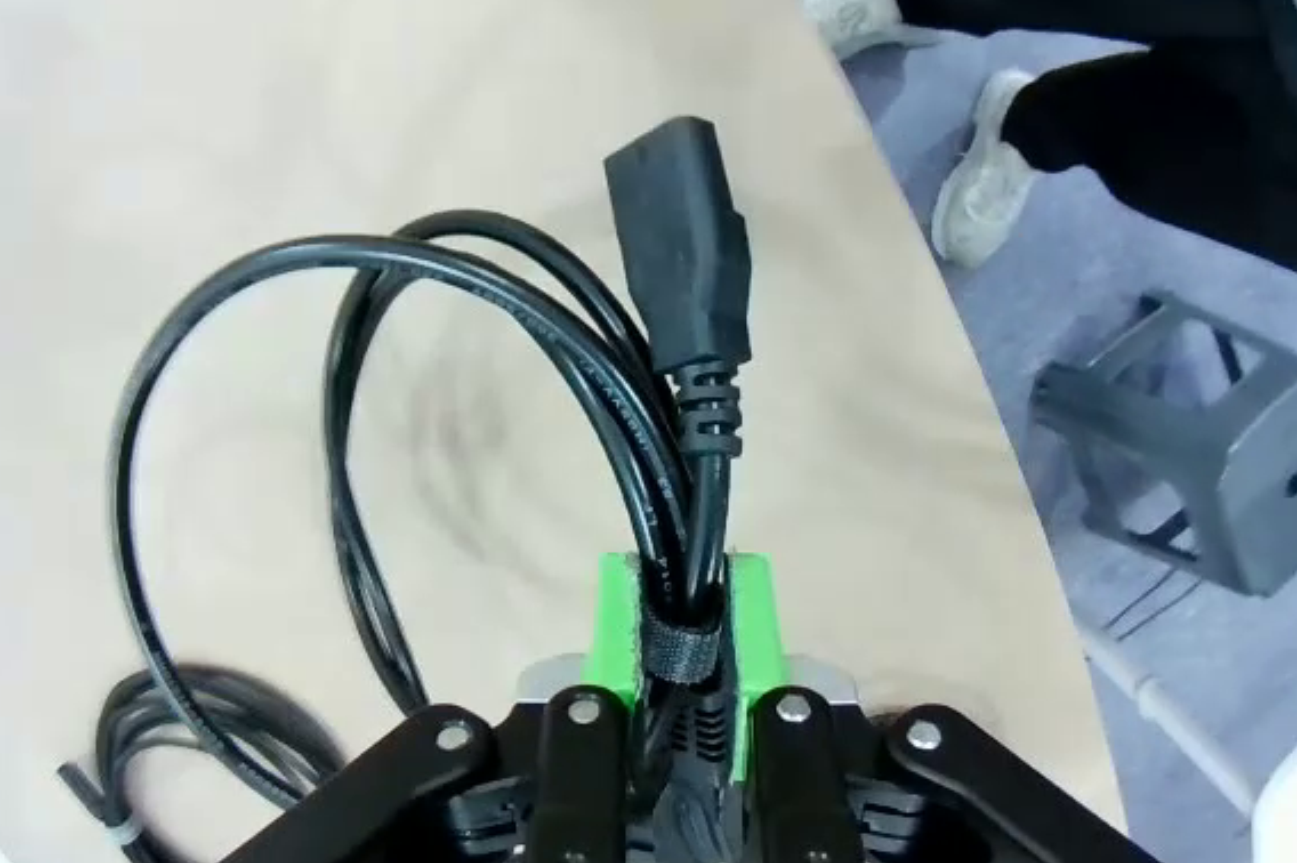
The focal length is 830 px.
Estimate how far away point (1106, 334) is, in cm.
118.5
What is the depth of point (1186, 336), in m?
1.18
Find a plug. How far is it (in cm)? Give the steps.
Location: (681, 240)
Edges: (625, 261), (745, 235)
Apparent size = sqrt((745 - 625)**2 + (261 - 235)**2) = 123 px
Physical size ~ 2.3 cm
Depth = focal length * physical size / apparent size = 830 * 2.3 / 123 = 15.5 cm
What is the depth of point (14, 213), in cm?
26.2
